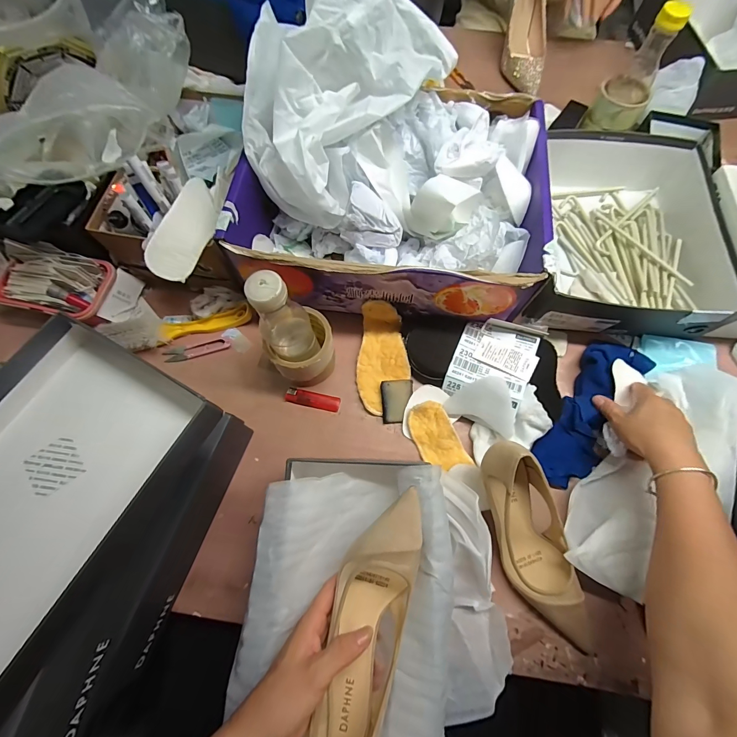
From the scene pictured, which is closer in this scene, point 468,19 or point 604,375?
point 604,375

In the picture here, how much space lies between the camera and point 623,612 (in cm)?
41.3

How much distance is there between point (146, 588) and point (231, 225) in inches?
16.18

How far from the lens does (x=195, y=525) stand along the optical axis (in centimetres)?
41.7

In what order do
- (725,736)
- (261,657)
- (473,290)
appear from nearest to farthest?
(725,736) < (261,657) < (473,290)

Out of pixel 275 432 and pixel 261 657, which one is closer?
pixel 261 657

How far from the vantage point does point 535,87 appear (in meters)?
0.696

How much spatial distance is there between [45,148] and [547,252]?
71.0 cm

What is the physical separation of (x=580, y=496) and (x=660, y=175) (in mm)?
562

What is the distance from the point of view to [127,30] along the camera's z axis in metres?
0.456

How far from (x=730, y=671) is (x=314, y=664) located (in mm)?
305

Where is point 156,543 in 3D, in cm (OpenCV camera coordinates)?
(-20.8, 17.2, 34.3)

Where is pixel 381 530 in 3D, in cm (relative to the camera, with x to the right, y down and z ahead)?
(1.3, 15.8, 34.1)

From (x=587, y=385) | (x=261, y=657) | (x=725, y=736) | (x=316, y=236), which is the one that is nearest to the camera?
(x=725, y=736)

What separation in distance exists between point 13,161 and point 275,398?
45.1cm

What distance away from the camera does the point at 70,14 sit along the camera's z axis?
467 mm

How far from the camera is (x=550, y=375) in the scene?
469mm

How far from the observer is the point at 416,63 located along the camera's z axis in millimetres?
415

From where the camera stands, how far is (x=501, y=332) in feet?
1.650

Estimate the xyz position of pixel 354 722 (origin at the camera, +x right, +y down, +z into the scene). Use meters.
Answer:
(-0.013, 0.315, 0.311)

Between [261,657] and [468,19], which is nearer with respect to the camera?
[261,657]

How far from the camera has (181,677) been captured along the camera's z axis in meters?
0.457

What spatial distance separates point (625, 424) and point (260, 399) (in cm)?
46.5
